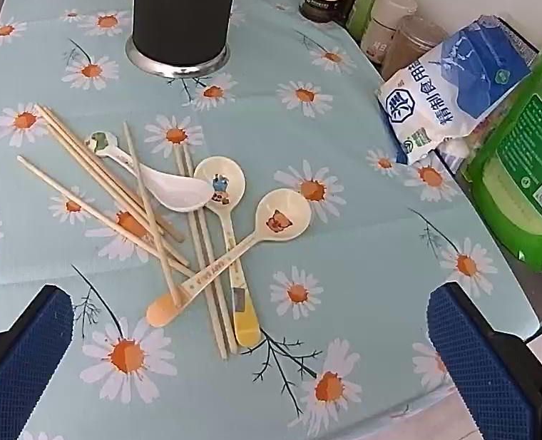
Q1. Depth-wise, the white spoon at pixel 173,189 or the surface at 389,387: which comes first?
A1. The surface at 389,387

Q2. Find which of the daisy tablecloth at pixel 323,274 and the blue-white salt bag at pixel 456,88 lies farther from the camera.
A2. The blue-white salt bag

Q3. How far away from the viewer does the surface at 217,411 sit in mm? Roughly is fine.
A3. 260 mm

